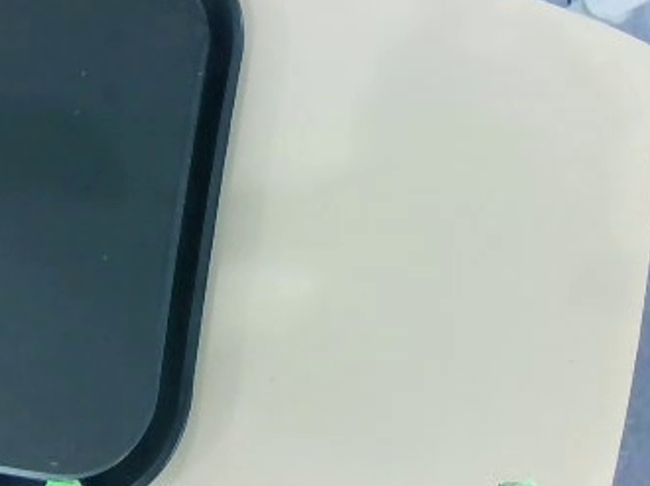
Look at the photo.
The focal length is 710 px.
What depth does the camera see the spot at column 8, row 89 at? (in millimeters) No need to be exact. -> Its depth is about 294 millimetres.
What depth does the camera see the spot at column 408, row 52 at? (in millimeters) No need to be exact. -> Its depth is about 340 millimetres.
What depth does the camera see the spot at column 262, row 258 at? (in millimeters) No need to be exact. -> Its depth is about 319 millimetres.
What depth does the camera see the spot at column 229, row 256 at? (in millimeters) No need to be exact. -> Its depth is about 316 millimetres.
